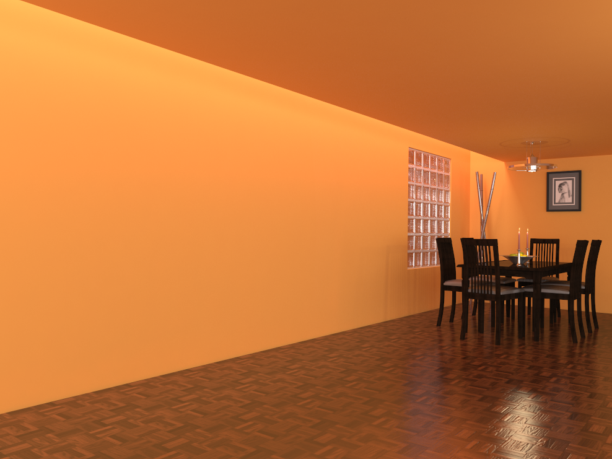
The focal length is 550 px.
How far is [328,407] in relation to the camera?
261 centimetres

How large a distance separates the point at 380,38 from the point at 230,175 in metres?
1.48

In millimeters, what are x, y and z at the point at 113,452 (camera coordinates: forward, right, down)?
(2053, -719, 834)

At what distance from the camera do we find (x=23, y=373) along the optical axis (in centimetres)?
254

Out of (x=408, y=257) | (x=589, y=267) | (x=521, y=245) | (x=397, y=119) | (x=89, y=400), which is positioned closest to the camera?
(x=89, y=400)

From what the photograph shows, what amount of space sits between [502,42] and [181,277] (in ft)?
7.02

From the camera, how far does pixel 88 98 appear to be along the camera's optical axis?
2793 millimetres

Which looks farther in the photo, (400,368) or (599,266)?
(599,266)

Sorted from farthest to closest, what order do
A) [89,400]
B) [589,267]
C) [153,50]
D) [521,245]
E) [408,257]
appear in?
[521,245] → [408,257] → [589,267] → [153,50] → [89,400]

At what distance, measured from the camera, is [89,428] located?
229 cm

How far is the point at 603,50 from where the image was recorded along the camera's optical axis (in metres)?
2.61

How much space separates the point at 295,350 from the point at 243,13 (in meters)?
2.40

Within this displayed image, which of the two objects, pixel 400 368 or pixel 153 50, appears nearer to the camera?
pixel 153 50

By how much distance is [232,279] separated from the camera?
11.9ft

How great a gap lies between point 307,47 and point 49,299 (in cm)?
173

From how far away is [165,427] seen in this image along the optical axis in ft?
7.64

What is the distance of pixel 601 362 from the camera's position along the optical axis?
3.65m

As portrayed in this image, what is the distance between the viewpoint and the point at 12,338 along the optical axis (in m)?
2.50

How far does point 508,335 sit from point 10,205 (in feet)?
12.5

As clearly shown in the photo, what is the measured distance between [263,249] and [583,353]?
2.38 m

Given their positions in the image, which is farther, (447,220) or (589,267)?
(447,220)

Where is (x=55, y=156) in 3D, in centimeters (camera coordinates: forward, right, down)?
(265, -121, -35)

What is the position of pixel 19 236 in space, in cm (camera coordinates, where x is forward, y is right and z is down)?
(252, -132, 3)
